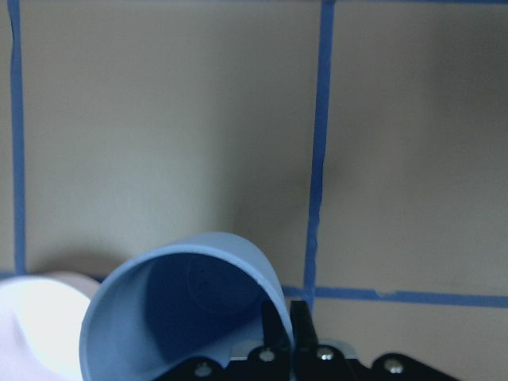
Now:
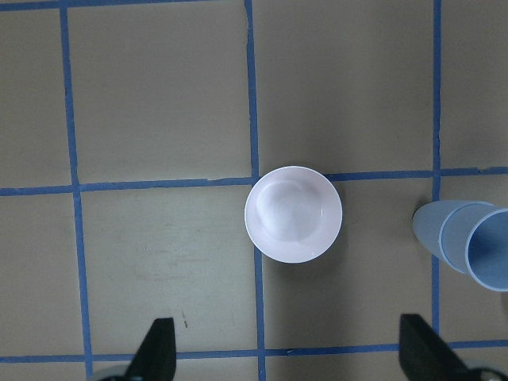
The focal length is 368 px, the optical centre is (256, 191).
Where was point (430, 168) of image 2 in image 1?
[299, 284]
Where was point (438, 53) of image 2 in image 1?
[324, 100]
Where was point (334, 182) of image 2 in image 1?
hidden
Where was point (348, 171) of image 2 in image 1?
hidden
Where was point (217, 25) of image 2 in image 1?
out of view
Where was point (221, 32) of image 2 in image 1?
out of view
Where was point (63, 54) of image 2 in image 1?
out of view
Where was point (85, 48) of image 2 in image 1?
out of view
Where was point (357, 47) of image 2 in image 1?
[190, 79]
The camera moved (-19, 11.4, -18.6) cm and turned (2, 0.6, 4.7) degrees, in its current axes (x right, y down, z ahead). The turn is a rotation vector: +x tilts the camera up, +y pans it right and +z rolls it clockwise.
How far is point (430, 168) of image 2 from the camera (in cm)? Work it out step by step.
Same point in image 1: (299, 284)
Lens distortion: small
Corrected for the turn = (299, 284) rotated by (-2, -0.6, -4.7) degrees = (304, 294)
Shift in x = 304 - 430 = -126 px
Pixels from centre = 304 - 256 = 48 px
Depth = (focal length × move right - pixels from centre × move ahead) / shift = (368 × (-19) - 48 × (-18.6)) / (-126) = (-6992 - (-892.8)) / (-126) = -6099.2 / (-126) = 48.4 cm
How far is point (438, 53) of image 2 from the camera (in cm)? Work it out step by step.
Same point in image 1: (324, 100)
Lens distortion: small
Corrected for the turn = (324, 100) rotated by (-2, -0.6, -4.7) degrees = (312, 109)
Shift in x = 312 - 438 = -126 px
Pixels from centre = 312 - 256 = 56 px
Depth = (focal length × move right - pixels from centre × move ahead) / shift = (368 × (-19) - 56 × (-18.6)) / (-126) = (-6992 - (-1041.6)) / (-126) = -5950.4 / (-126) = 47.2 cm
